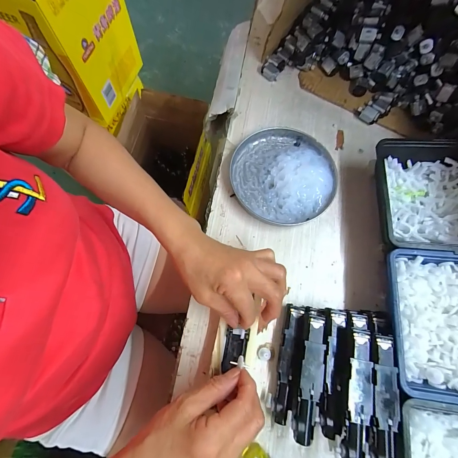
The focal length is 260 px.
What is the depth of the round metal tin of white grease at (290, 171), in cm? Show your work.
Edges: (229, 175), (337, 175)
True size ≈ 15.1 cm
Size in pixels = 337 - 229 = 108 px
Depth = focal length * true size / size in pixels = 260 * 15.1 / 108 = 36.4 cm
